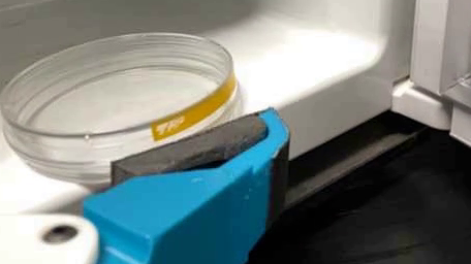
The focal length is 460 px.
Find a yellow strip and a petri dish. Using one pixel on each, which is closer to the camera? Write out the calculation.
Yellow strip: pixel (180, 121), depth ≈ 15.4 cm
Petri dish: pixel (104, 100), depth ≈ 20.7 cm
Compare the depths: 15.4 < 20.7
Answer: yellow strip
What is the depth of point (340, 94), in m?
0.22
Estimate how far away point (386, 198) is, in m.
0.24
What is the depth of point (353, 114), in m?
0.23
